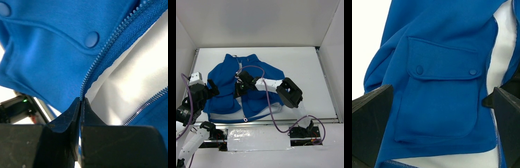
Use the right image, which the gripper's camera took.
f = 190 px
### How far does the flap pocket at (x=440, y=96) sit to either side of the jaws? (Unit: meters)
0.010 m to the left

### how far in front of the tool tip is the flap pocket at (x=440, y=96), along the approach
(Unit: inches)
approx. 3.6 in

